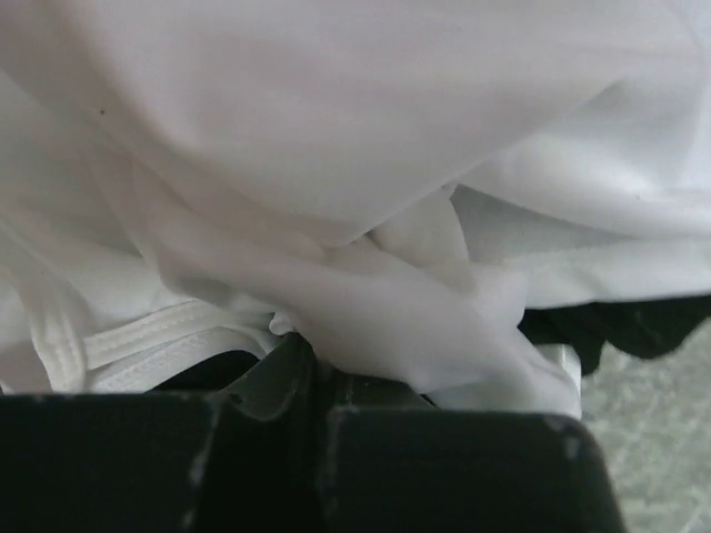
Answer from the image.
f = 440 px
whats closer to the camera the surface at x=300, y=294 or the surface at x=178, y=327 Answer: The surface at x=300, y=294
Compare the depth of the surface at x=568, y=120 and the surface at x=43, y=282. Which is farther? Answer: The surface at x=43, y=282
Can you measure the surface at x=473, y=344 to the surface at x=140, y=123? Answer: 9.4cm
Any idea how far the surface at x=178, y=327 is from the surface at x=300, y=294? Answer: 6.0cm
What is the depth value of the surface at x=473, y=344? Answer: 9.5cm
